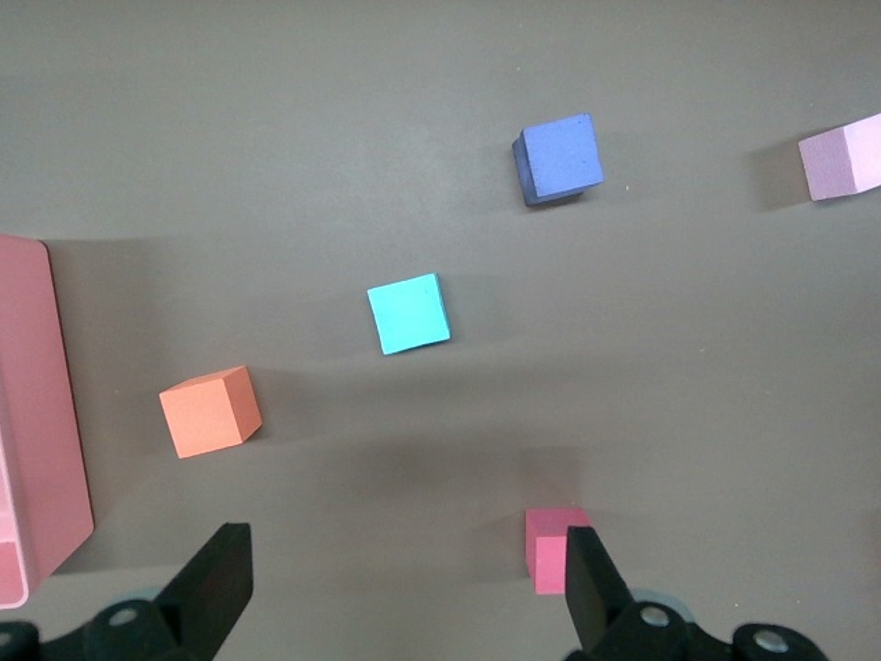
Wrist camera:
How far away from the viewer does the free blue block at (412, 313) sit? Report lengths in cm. Looks like 46.6 cm.
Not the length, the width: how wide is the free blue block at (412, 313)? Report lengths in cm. I'd say 6.1 cm.
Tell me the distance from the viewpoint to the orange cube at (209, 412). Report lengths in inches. Maybe 18.6 in.
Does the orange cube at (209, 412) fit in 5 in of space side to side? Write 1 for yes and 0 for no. 1
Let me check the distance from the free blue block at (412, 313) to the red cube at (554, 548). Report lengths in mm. Approximately 258 mm.
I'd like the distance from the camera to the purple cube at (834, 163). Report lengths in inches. Roughly 18.7 in.
